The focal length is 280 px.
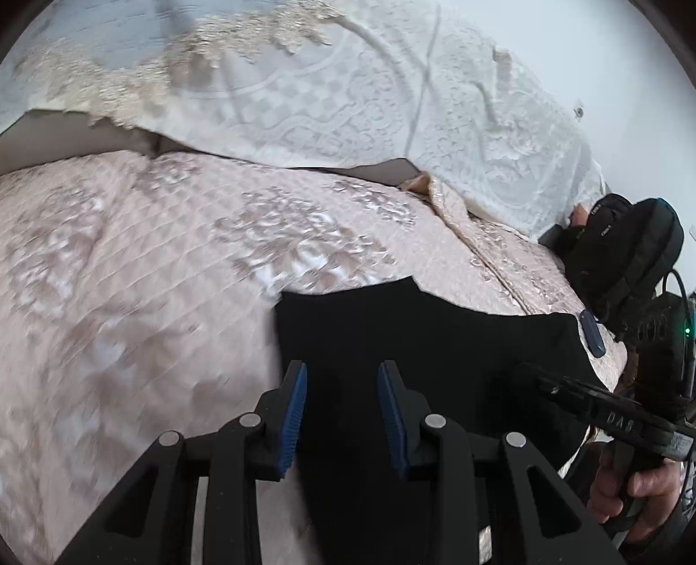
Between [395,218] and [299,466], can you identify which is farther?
[395,218]

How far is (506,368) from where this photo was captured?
22.9 centimetres

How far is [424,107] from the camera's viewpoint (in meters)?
0.470

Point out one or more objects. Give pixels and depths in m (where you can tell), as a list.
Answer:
- pink quilted bedspread (121,280): 0.175 m
- black pants (413,338): 0.219 m
- black bag (627,248)
- white lace cover (345,100)

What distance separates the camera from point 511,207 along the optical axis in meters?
0.713

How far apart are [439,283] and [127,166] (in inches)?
19.90

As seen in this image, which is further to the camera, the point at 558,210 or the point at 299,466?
the point at 558,210

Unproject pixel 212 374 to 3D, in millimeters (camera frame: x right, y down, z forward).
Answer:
(-84, 56, 148)

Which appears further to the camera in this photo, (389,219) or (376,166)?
(376,166)

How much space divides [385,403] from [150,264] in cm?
22.3

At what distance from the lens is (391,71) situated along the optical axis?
16.32 inches

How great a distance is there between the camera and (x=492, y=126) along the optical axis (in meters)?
0.561

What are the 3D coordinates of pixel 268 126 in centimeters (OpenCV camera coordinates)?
(-13.2, -26.4, 39.7)

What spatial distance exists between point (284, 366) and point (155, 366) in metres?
0.086

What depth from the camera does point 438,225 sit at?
48.0 centimetres

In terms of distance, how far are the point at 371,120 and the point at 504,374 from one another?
0.466 metres

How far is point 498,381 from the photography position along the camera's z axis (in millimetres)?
213

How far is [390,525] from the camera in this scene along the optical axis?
0.108m
